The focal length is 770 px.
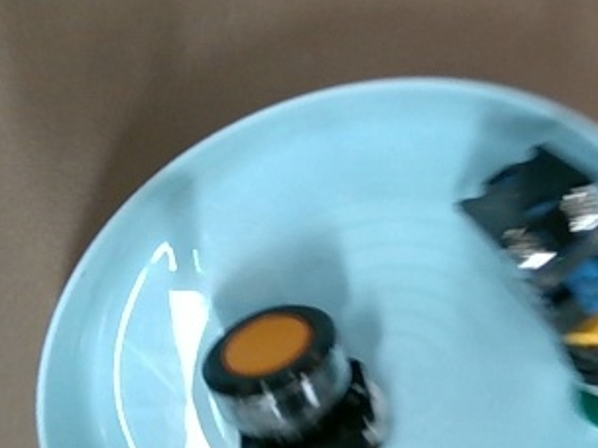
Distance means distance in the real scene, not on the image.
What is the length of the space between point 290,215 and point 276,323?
28mm

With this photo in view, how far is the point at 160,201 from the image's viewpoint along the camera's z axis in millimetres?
187

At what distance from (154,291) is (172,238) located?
1.6cm

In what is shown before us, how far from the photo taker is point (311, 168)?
19.5 cm

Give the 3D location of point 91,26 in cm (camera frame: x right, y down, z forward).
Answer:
(-4.5, -4.4, 18.0)

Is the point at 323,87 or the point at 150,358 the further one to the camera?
the point at 150,358

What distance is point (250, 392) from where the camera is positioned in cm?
18.6

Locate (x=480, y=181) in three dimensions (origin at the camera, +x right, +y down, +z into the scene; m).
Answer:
(0.049, -0.011, 0.200)

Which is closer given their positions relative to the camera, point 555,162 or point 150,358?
point 555,162

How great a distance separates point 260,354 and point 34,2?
0.312 feet

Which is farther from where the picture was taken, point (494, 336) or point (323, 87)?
point (494, 336)

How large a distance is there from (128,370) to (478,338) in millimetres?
98

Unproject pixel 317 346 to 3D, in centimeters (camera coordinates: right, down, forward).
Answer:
(0.5, 3.1, 19.1)

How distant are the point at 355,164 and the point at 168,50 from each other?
5.2 centimetres

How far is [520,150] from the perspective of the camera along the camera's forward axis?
7.70 inches

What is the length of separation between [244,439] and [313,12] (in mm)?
108

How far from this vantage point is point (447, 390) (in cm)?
22.6

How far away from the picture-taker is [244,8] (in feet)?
0.595

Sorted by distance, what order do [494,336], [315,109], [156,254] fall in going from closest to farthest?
[315,109] < [156,254] < [494,336]

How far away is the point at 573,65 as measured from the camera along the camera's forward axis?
0.629 feet

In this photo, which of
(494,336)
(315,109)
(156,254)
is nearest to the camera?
(315,109)

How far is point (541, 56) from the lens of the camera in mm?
190

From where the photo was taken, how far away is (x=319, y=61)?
7.36 inches
